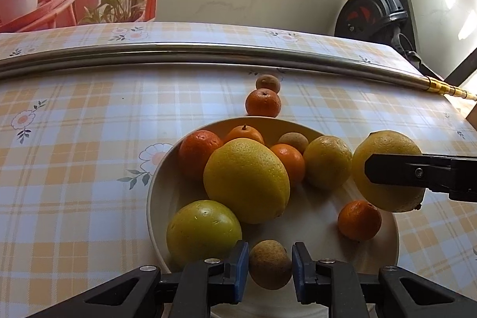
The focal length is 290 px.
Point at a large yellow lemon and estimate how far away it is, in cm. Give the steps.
Pixel: (246, 177)
Edges: (212, 153), (285, 207)
Span in pixels = sqrt((285 - 212)**2 + (207 - 153)**2) = 91 px
Physical span ~ 6.2 cm
Distance from the camera = focal length * physical span / span in pixels = 290 * 6.2 / 91 = 19.8 cm
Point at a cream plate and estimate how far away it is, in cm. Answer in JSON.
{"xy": [309, 218], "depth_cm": 24.3}
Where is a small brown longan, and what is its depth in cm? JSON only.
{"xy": [268, 262], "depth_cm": 13.1}
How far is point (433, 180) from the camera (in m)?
0.145
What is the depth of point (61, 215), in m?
0.188
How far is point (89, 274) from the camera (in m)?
0.169
